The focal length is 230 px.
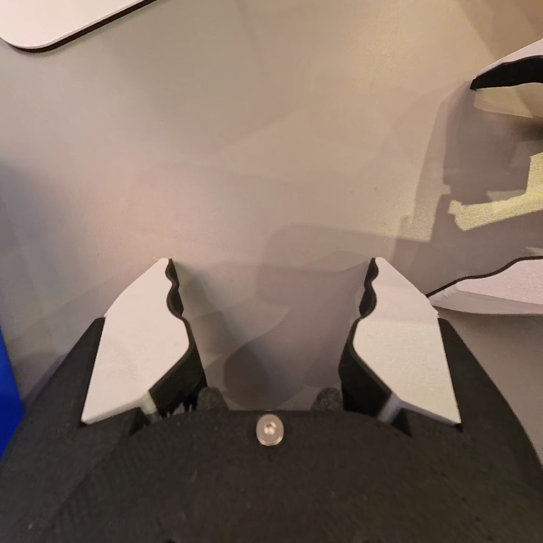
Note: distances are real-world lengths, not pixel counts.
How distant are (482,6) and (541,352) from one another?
0.760ft

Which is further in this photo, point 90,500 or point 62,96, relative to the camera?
point 62,96

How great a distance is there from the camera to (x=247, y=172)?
5.74 inches

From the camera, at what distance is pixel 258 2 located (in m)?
0.160

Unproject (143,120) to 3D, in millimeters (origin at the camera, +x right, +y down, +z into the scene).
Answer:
(-85, -99, 150)

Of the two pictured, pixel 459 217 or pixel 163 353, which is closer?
pixel 163 353

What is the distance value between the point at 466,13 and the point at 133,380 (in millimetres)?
286

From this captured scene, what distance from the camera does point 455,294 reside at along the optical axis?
0.382 feet

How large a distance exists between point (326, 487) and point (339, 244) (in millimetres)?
118

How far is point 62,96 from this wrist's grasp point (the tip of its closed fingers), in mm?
176

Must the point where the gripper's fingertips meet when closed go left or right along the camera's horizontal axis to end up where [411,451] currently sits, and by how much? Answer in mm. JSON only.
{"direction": "right", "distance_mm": 28}

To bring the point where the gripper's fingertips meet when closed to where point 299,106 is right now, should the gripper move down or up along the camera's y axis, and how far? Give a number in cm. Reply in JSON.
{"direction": "up", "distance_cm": 9.9}

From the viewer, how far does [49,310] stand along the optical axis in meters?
0.136

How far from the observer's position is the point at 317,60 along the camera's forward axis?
0.154 metres

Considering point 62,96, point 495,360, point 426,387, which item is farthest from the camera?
point 62,96

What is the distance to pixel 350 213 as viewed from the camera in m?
0.142

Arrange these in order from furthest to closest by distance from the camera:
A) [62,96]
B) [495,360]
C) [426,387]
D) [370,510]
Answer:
[62,96] → [495,360] → [426,387] → [370,510]

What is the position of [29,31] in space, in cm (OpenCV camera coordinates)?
(-16.3, -16.2, 15.4)

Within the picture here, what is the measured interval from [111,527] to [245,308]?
0.331 feet

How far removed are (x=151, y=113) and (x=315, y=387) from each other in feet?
0.659

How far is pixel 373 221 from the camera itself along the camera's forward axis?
141 millimetres

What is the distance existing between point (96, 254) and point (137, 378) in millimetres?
112

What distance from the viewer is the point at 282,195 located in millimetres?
144

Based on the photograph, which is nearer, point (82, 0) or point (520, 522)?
point (520, 522)

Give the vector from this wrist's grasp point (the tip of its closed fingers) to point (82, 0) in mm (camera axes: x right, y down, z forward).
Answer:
(-130, -175, 13)

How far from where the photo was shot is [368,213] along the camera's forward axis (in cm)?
14.2

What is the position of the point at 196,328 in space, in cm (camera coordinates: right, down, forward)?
(-4.4, 3.4, 13.5)
